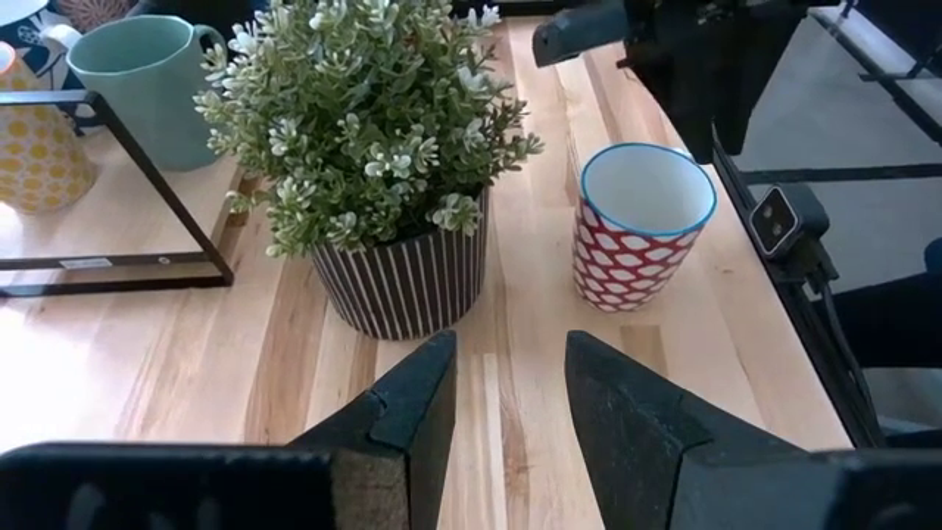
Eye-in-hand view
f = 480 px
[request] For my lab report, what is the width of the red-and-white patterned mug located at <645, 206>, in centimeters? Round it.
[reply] Around 8 centimeters across.
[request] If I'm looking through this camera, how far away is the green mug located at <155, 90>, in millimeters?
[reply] 349 millimeters, roughly.
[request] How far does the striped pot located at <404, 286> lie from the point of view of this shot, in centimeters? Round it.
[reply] Around 30 centimeters.
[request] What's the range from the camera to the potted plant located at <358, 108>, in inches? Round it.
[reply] Depth: 9 inches.
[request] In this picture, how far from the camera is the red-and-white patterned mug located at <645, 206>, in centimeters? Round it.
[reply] That's 34 centimeters.
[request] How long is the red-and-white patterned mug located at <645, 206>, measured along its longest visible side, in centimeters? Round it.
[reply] It measures roughly 12 centimeters.
